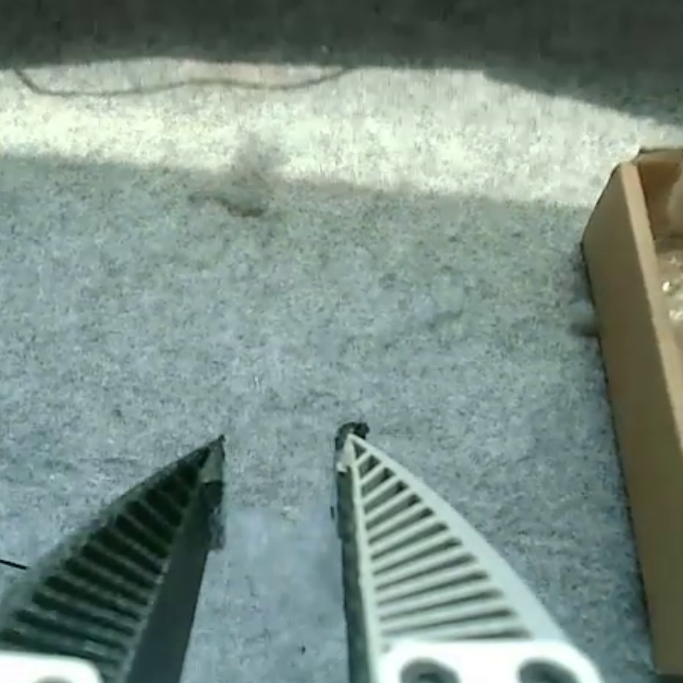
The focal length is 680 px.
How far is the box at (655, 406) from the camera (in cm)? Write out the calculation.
Real size: about 16.0 cm
Opposite edges: (655, 147), (655, 667)
Size in pixels = 667 - 147 = 520 px
Depth = focal length * real size / size in pixels = 680 * 16.0 / 520 = 20.9 cm
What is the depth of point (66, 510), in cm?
23.3
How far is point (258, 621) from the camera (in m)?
0.212
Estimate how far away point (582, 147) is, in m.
0.273
